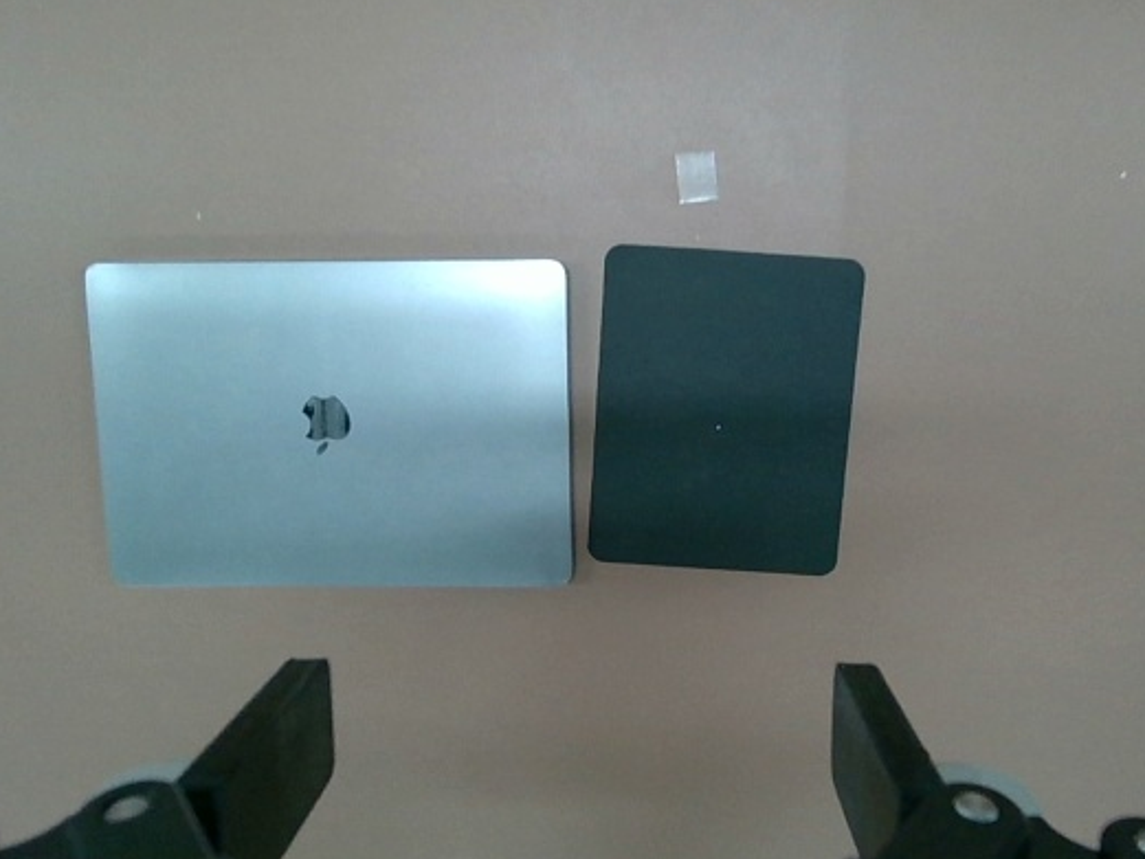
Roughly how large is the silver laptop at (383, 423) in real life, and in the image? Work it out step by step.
Real span ≈ 30.2 cm
Edges: (98, 425), (568, 422)
Span in pixels = √((568 - 98)² + (425 - 422)²) = 470 px
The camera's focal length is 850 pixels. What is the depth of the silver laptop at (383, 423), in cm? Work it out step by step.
Distance from the camera = focal length × real span / span in pixels = 850 × 30.2 / 470 = 54.6 cm
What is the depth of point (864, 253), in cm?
53.5
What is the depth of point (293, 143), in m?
0.529
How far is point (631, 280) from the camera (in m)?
0.537
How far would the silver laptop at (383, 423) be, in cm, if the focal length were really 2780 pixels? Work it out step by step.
Distance from the camera = focal length × real span / span in pixels = 2780 × 30.2 / 470 = 178.6 cm
